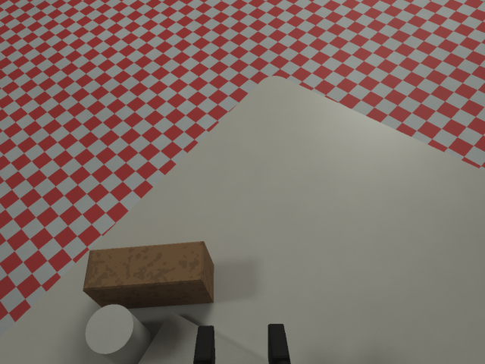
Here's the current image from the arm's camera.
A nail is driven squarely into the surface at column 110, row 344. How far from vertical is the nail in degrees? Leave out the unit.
0
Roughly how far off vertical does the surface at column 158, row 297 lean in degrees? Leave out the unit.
0
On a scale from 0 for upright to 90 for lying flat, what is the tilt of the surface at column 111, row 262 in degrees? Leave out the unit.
90
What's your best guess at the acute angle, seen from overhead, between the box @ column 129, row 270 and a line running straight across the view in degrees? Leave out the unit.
2
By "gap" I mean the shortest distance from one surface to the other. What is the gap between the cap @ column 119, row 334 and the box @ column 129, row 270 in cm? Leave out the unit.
0.7
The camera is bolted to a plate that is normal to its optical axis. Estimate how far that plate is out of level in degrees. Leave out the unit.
35
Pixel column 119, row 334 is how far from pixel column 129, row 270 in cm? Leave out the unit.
2.6
